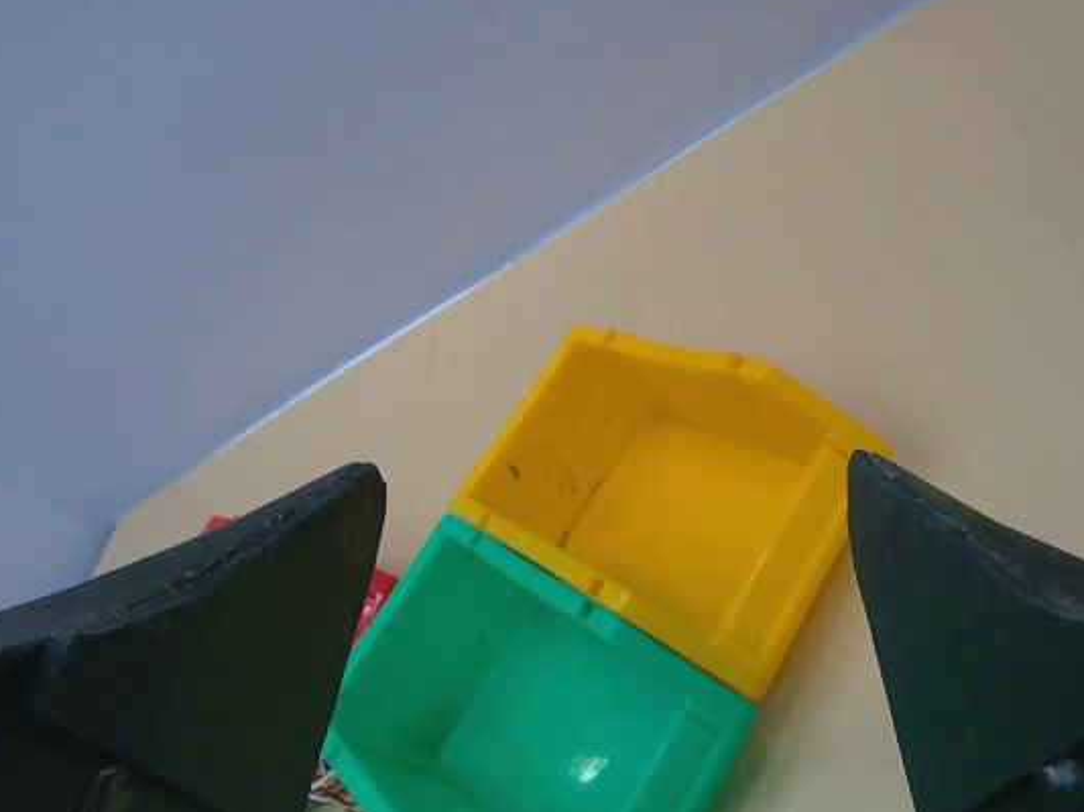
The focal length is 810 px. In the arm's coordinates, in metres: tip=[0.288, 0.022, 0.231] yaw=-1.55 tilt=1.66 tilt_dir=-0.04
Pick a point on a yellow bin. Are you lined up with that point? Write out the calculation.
Yellow bin: pixel (670, 479)
Going straight down, the gripper lands at: (987, 800)
Error right in the image ≈ -0.108 m
Error up in the image ≈ 0.177 m
Image right, in the arm's axes = (cos(yaw), sin(yaw)) = (cos(-1.55), sin(-1.55)) = (0.021, -1.000)
Image up, in the arm's axes = (-sin(yaw), cos(yaw)) = (1.000, 0.021)
Move = error right × image right + error up × image up = -0.108 × (0.021, -1.000) + 0.177 × (1.000, 0.021) = (0.175, 0.112) m
Target = tip + move = (0.288, 0.022) + (0.175, 0.112) = (0.463, 0.134) m
Distance to move = √(0.175² + 0.112²) = 0.208 m
Lined up (within 0.02 m)? 0.208 ≥ 0.02, so no
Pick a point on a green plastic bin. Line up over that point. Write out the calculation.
Green plastic bin: pixel (511, 723)
Going straight down, the gripper lands at: (987, 800)
Error right in the image ≈ -0.214 m
Error up in the image ≈ 0.076 m
Image right, in the arm's axes = (cos(yaw), sin(yaw)) = (cos(-1.55), sin(-1.55)) = (0.021, -1.000)
Image up, in the arm's axes = (-sin(yaw), cos(yaw)) = (1.000, 0.021)
Move = error right × image right + error up × image up = -0.214 × (0.021, -1.000) + 0.076 × (1.000, 0.021) = (0.072, 0.216) m
Target = tip + move = (0.288, 0.022) + (0.072, 0.216) = (0.360, 0.238) m
Distance to move = √(0.072² + 0.216²) = 0.228 m
Lined up to begin with (within 0.02 m)? 0.228 ≥ 0.02, so no
